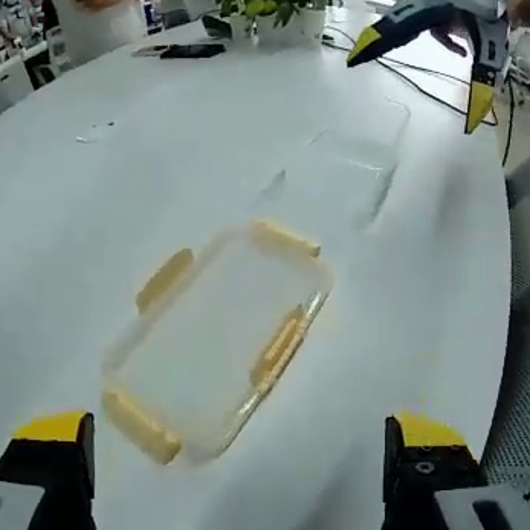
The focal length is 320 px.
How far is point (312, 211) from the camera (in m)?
0.302
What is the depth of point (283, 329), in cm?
19.2
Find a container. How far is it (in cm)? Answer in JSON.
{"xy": [228, 312], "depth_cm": 24.0}
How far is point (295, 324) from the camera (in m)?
0.197
